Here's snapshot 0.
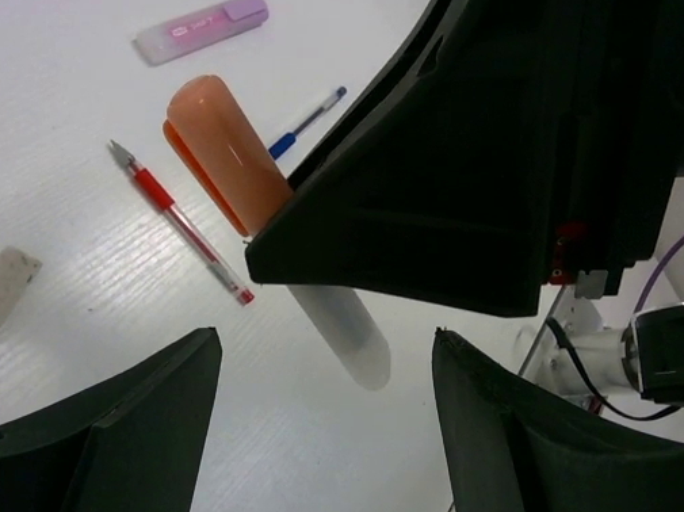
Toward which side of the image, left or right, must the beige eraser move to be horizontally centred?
right
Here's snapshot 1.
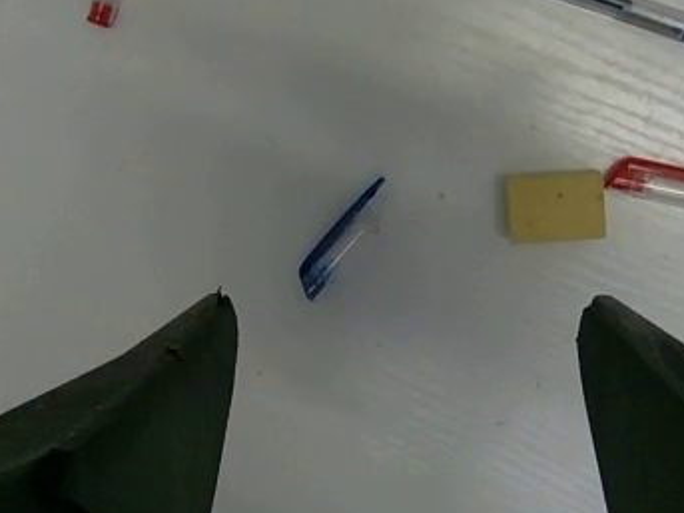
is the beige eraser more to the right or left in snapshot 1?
right
